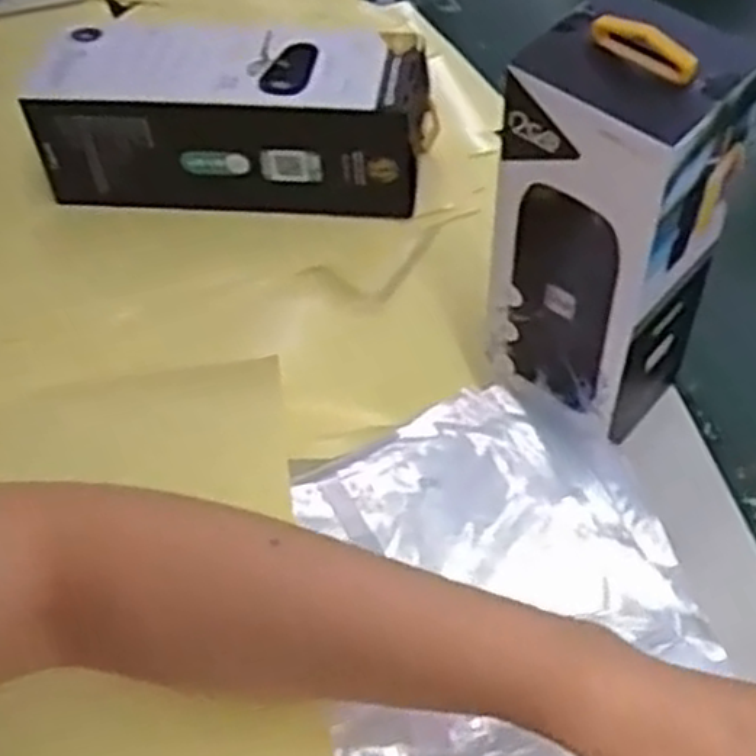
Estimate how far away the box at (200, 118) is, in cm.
59.7
